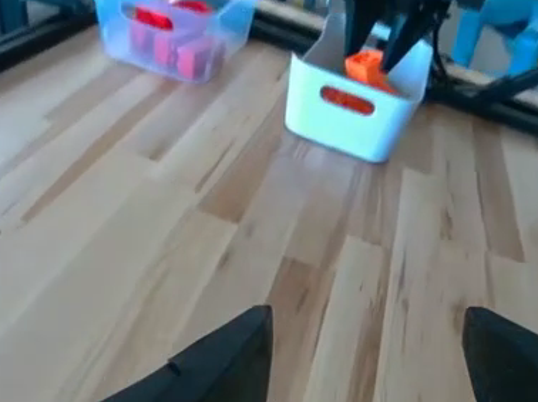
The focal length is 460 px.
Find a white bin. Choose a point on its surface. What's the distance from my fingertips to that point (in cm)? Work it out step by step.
Where the fingertips would meet: at (377, 330), depth ≈ 11.0 cm
White bin: at (362, 134), depth ≈ 47.8 cm
Forward = object depth - fingertip depth = 47.8 - 11.0 = 36.8 cm
Right of the fingertips ≈ 1.8 cm
Down from the fingertips ≈ -13.9 cm
Straight-line distance = √(forward² + right² + down²) = √(36.8² + 1.8² + (-13.9)²) = 39.4 cm
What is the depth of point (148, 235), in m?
0.34
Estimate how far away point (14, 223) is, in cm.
31.4
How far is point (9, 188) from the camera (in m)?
0.33
